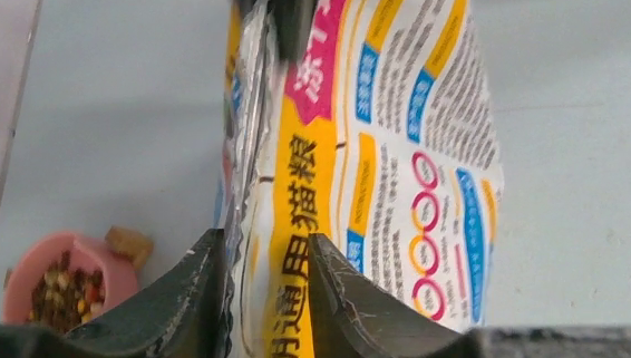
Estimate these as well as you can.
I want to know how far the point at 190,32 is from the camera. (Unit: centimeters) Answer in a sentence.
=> The z-distance from the camera to the point at 190,32 is 51.3 cm.
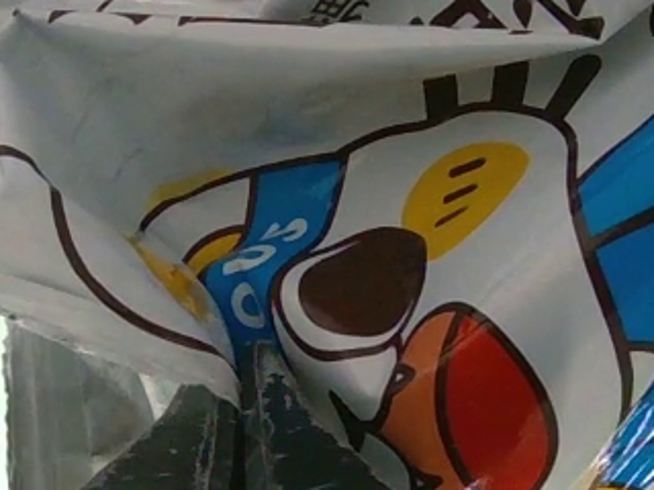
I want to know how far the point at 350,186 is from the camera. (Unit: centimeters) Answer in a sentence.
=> The z-distance from the camera to the point at 350,186 is 15.9 cm.
